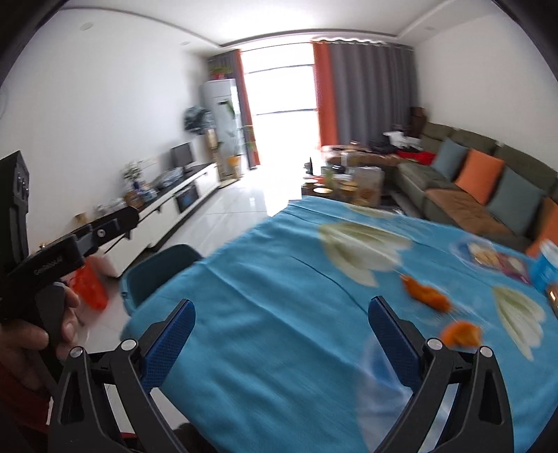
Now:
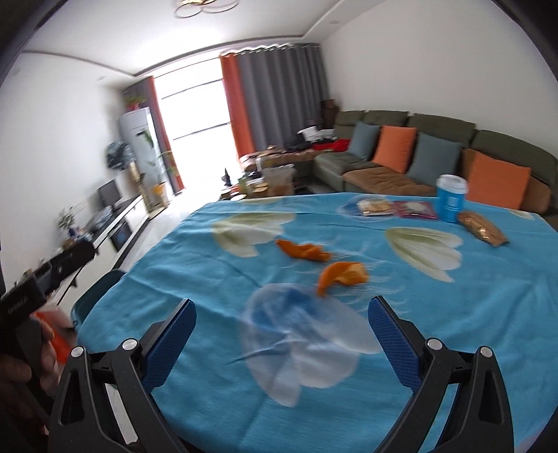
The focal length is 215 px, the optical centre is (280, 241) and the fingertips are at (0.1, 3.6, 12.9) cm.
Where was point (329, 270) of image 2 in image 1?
[453, 328]
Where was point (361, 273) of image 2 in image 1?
[476, 338]
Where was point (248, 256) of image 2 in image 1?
[365, 284]
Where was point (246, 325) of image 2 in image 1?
[366, 378]
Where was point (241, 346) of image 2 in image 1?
[354, 400]
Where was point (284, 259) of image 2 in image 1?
[404, 297]
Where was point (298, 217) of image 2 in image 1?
[415, 247]
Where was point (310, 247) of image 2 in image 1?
[433, 291]
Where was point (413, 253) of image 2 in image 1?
[511, 320]
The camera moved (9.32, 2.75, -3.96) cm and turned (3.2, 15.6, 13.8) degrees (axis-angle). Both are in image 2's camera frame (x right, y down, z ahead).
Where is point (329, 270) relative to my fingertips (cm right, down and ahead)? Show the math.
Match in image 1: (453, 328)
Lens distortion: too large to triangulate
Depth by eye ≈ 22.9 cm
Right of the camera = (x - centre x) · depth / focal length = (329 - 280) · 22.9 / 215 = 5.2 cm
Down from the camera = (y - centre y) · depth / focal length = (270 - 241) · 22.9 / 215 = 3.1 cm
Offset = (right, down, depth) - fingertips = (5.2, 3.1, 22.9) - (0.1, 3.6, 12.9) = (5.1, -0.5, 10.0) cm
Would closing now pinch that exact spot? no
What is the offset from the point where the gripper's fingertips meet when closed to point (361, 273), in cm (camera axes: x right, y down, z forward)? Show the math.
Match in image 1: (476, 338)
Lens distortion: too large to triangulate
Depth by eye ≈ 22.4 cm
Right of the camera ≈ 8.9 cm
Down from the camera ≈ 3.5 cm
Offset = (right, down, depth) - fingertips = (8.9, 3.5, 22.4) - (0.1, 3.6, 12.9) = (8.8, -0.1, 9.5) cm
Would closing now pinch that exact spot? no
